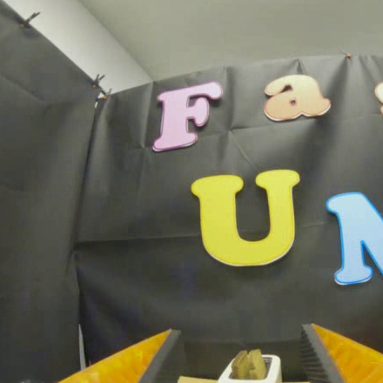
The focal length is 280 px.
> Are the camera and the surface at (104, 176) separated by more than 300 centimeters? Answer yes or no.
No
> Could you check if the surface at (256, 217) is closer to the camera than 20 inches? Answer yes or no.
No
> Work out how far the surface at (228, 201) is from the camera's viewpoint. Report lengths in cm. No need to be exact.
88
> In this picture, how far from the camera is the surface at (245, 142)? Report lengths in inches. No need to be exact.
38
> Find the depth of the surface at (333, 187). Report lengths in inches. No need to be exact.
31
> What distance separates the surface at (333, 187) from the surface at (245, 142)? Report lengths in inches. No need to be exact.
14
